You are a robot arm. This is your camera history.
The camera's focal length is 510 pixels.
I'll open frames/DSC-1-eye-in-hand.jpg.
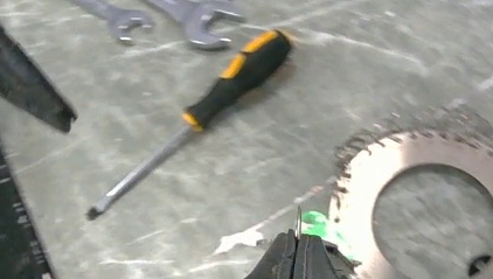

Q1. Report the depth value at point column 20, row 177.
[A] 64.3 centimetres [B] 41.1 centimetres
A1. B

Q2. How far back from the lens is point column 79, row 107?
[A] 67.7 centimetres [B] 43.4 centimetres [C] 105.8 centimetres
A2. B

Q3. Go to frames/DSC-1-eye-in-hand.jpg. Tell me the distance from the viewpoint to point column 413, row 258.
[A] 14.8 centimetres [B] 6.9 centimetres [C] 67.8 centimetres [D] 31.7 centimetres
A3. D

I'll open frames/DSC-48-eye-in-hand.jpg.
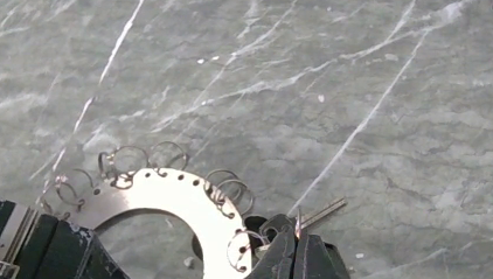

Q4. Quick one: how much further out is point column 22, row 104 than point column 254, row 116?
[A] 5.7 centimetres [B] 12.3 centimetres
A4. A

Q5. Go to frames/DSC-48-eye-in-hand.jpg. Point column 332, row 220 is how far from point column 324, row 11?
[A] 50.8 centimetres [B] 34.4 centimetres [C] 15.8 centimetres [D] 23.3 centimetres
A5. C

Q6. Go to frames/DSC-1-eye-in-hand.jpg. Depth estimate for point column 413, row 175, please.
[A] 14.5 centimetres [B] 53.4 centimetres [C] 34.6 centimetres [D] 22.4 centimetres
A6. C

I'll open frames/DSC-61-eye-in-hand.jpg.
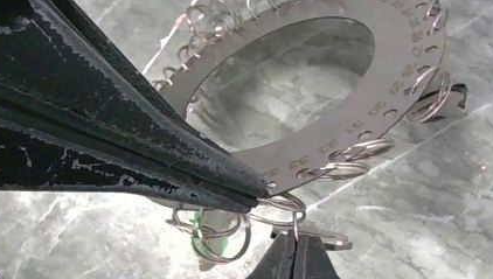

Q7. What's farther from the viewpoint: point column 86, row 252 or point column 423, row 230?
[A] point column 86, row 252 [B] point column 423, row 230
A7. A

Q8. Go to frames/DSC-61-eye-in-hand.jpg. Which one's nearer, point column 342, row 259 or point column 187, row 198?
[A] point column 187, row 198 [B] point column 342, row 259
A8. A

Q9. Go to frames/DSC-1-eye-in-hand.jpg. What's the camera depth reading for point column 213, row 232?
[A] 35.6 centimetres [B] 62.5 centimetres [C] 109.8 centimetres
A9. A

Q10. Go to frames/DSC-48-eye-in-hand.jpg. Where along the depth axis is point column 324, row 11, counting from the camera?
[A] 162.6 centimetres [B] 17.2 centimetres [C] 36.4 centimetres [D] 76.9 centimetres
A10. C

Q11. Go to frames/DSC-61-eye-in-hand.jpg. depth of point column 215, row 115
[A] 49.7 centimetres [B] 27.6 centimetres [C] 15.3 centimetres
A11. B

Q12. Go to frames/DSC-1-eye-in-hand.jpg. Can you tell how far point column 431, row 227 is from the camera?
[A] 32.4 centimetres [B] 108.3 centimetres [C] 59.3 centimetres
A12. A

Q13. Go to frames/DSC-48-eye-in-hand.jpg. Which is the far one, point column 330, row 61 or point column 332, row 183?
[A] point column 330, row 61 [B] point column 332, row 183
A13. A

